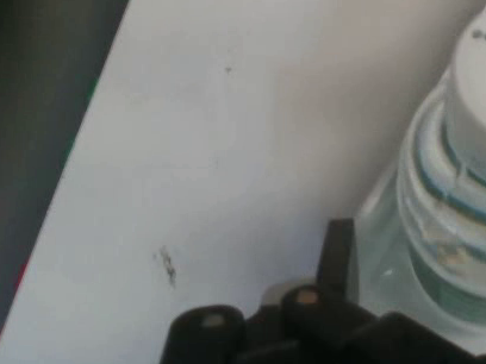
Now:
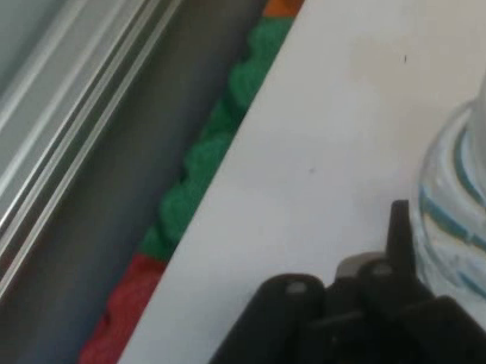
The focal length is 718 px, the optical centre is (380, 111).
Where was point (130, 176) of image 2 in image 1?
[29, 132]
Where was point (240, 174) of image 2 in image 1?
[128, 90]
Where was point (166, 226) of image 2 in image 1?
hidden
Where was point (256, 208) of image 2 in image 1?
[157, 132]
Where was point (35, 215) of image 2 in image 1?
out of view
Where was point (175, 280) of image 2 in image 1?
[56, 245]
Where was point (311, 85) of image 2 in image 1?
out of view
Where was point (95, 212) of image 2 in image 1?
out of view
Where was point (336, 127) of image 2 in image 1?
[253, 10]
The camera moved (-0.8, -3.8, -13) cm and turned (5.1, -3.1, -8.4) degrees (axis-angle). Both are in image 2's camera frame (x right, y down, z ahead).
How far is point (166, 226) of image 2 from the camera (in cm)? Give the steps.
In image 1: hidden, so can't triangulate
Estimated depth ≈ 70.7 cm
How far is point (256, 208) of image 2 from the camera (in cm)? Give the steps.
In image 1: (157, 132)
Lens distortion: small
With the camera's turn undone = (157, 132) rotated by (-5.1, 3.1, 8.4) degrees = (193, 166)
Disparity in x = 193 − 256 = -63 px
Pixels from centre = 193 − 380 = -187 px
Depth = (focal length × move right − pixels from centre × move ahead) / disparity = (718 × (-0.8) − (-187) × (-13)) / (-63) = (-574.4 − 2431) / (-63) = -3005.4 / (-63) = 47.7 cm
